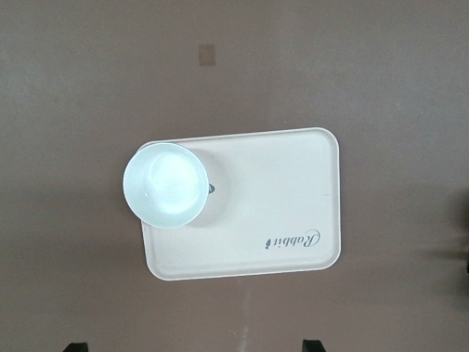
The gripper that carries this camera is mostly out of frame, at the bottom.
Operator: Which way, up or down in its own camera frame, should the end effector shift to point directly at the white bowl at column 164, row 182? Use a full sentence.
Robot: Going by the hand-eye camera, the hand must shift toward the white bowl at column 164, row 182 up.
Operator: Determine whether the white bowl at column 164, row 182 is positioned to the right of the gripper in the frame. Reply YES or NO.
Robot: NO
